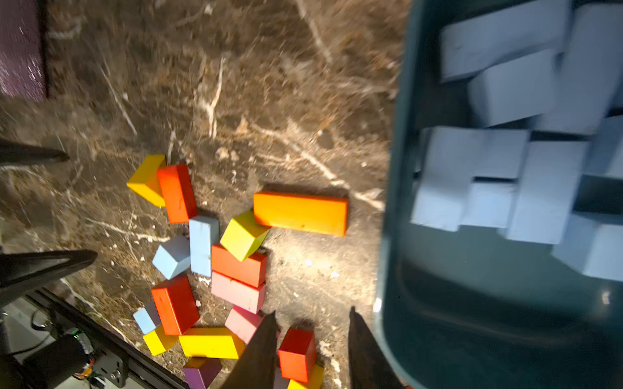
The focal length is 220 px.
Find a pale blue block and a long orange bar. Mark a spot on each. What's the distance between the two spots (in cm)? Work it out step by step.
Pale blue block: at (172, 258), depth: about 24.1 cm
Long orange bar: at (312, 214), depth: about 19.3 cm
Gap across the image: about 16.2 cm
Depth gap = 24.1 - 19.3 = 4.8 cm
Straight-line distance = sqrt(gap across the image^2 + depth gap^2) = sqrt(16.2^2 + 4.8^2) = 16.9 cm
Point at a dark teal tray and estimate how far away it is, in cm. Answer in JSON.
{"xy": [487, 316], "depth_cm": 17.4}
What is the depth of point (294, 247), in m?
0.222
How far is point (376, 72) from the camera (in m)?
0.169
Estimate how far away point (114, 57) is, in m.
0.249
